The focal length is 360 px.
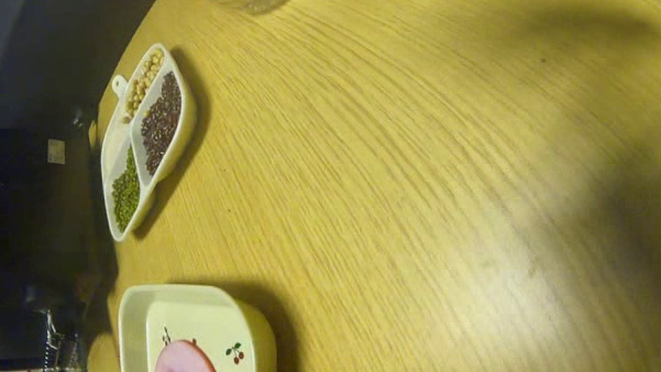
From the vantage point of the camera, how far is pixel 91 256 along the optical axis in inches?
10.94

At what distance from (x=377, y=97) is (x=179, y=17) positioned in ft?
0.83

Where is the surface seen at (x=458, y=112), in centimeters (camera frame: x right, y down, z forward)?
(4.2, -2.9, 10.9)

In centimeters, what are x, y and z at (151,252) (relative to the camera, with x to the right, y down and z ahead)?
(-13.4, 5.3, 23.5)

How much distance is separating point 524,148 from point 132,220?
9.46 inches

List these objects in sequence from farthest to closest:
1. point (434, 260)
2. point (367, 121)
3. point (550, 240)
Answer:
1. point (367, 121)
2. point (434, 260)
3. point (550, 240)

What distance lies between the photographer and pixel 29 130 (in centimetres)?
32.6

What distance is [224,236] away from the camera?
176 mm

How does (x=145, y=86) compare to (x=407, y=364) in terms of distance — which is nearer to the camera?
(x=407, y=364)

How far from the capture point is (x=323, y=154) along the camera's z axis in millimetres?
142

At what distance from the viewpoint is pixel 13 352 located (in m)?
0.27

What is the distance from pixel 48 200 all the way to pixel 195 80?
21.9cm

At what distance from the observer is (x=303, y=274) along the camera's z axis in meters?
0.14

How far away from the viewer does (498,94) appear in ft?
0.33

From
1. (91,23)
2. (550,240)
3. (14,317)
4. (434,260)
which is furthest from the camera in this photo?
(91,23)

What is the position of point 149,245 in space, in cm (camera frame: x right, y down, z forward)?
(-13.8, 4.8, 23.9)

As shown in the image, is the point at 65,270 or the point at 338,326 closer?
the point at 338,326

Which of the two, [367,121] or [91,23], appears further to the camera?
[91,23]

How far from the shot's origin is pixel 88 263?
0.893ft

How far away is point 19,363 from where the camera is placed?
0.28 metres

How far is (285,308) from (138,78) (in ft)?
0.86

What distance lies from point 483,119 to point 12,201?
15.07 inches

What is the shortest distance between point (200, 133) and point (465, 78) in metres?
0.16
